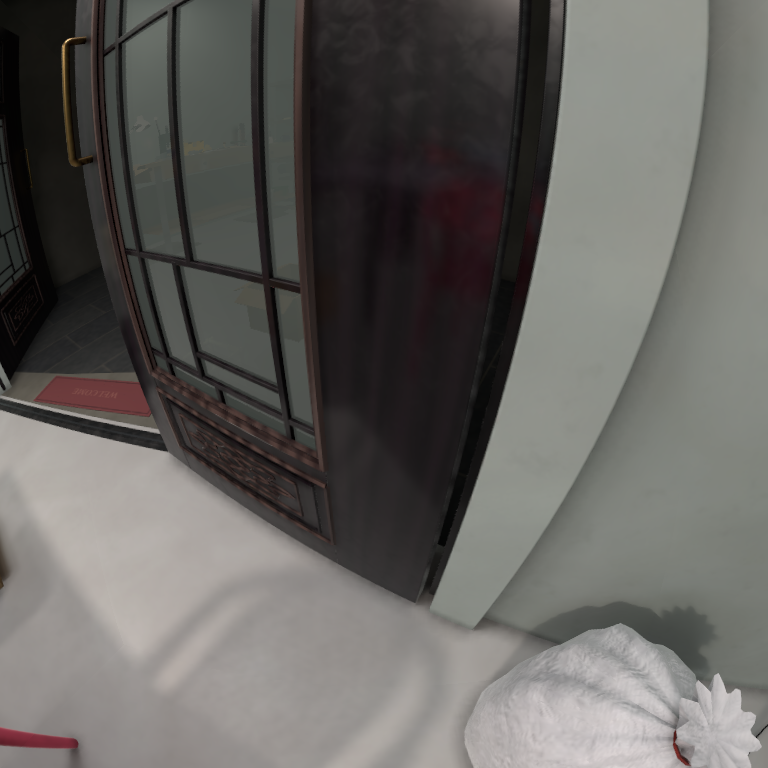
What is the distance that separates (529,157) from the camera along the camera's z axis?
193.5cm

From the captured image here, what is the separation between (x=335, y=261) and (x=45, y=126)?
3.482 metres

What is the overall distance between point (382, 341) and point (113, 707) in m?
0.984

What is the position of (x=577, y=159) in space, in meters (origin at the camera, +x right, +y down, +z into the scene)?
(0.151, -0.175, 0.239)

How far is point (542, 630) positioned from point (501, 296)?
190.3 centimetres

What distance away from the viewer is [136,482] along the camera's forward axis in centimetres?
102.3

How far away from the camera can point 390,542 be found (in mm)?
679

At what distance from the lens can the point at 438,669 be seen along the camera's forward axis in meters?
0.672

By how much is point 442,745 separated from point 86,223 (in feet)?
12.929

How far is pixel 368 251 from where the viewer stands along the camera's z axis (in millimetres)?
383

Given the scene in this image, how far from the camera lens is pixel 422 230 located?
34.2 centimetres

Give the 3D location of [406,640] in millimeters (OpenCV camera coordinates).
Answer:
(50, 573, 729)

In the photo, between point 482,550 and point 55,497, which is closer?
point 482,550

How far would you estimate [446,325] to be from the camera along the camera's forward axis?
385 millimetres

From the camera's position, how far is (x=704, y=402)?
1.027 feet

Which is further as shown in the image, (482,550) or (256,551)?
(256,551)

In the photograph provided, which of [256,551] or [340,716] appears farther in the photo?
[256,551]

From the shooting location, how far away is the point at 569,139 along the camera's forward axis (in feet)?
0.766

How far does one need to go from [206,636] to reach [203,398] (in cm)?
55.7

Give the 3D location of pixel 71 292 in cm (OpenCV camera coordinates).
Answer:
(-247.3, -72.4, 228.9)

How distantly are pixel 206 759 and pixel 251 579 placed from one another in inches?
18.47

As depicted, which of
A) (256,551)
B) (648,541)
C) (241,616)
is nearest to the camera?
(648,541)

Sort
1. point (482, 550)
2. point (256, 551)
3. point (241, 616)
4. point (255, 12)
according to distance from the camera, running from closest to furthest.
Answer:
point (255, 12), point (482, 550), point (241, 616), point (256, 551)
